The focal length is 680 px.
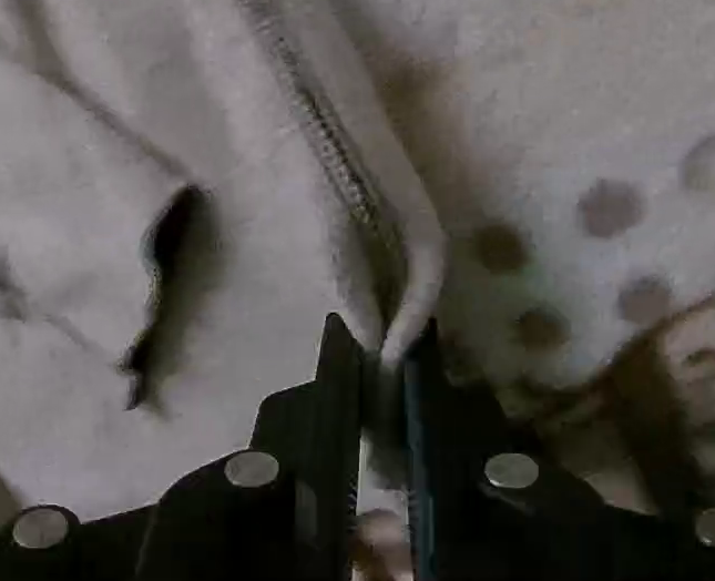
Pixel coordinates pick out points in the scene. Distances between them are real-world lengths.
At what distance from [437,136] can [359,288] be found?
3.0 centimetres

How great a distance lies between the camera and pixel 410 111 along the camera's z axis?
114mm

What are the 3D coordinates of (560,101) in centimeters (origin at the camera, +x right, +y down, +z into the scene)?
(3.2, -2.9, 10.3)

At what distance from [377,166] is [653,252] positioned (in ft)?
0.164

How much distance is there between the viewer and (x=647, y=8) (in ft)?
0.297

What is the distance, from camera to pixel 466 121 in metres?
0.111

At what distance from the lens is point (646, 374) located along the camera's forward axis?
121 millimetres

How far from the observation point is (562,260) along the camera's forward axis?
0.117 metres

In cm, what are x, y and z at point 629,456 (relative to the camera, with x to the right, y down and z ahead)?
(5.4, 3.6, 13.1)

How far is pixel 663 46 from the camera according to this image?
0.092m

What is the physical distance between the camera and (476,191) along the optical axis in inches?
4.60

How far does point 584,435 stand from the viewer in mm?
133

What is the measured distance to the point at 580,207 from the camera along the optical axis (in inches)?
4.35

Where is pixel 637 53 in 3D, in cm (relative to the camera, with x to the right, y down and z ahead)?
(4.3, -3.5, 9.5)
